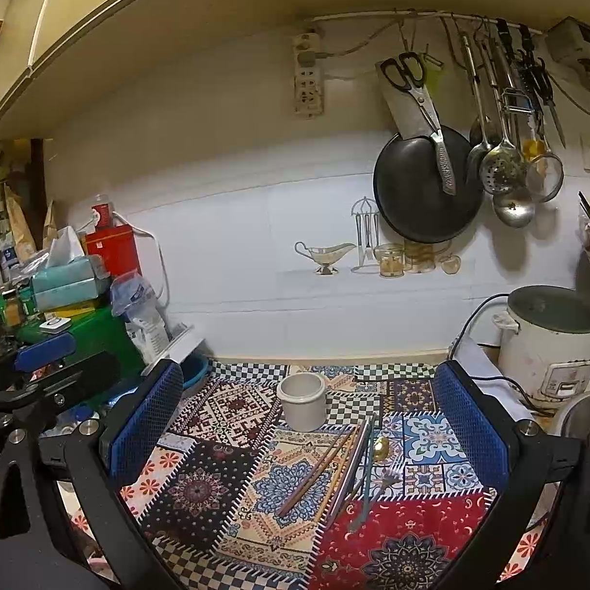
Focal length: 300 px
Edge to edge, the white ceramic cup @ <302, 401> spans 8 centimetres.
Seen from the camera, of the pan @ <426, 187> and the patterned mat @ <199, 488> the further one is the pan.
